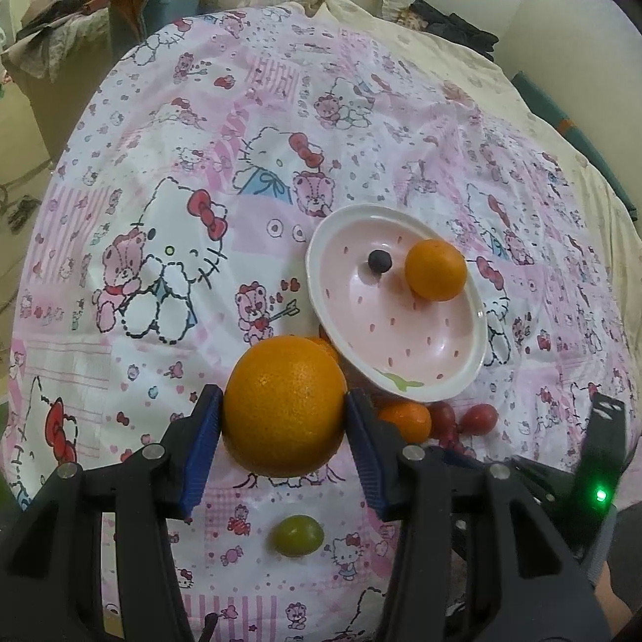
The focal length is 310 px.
If a flash went off at the camera, which object would its light reach first, the large orange citrus fruit near (284,391) or the round orange citrus fruit near (435,268)? -> the large orange citrus fruit
If a tool sweeps the round orange citrus fruit near (435,268) rightward in the camera image, does the round orange citrus fruit near (435,268) get closer to the large orange citrus fruit near (284,391)? -> no
